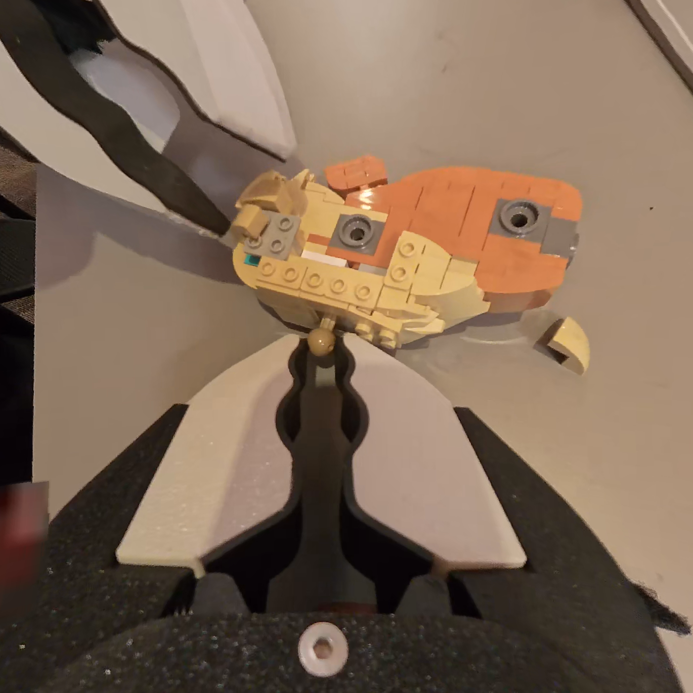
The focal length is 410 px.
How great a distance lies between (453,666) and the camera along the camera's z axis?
0.05 m

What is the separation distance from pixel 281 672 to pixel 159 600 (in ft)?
0.07

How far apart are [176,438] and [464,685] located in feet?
0.21

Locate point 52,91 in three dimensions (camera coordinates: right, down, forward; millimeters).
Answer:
(-80, -69, 110)

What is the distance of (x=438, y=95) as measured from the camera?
199 millimetres

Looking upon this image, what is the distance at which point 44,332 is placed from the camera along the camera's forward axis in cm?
19.3

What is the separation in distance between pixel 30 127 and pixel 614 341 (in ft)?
0.65

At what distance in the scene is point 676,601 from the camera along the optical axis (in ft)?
0.41

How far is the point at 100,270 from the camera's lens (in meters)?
0.20

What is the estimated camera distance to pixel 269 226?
5.32 inches

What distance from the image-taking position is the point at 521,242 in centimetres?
13.0

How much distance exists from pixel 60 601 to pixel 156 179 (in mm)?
111

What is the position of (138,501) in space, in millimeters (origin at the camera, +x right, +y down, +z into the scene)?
(-37, 28, 68)

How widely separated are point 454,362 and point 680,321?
0.254 feet

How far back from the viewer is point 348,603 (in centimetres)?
13.7

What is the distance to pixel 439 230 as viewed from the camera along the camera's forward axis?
5.32 inches

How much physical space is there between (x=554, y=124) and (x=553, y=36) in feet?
0.16

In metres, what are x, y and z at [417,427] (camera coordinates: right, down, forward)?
(0.015, 0.018, 0.090)
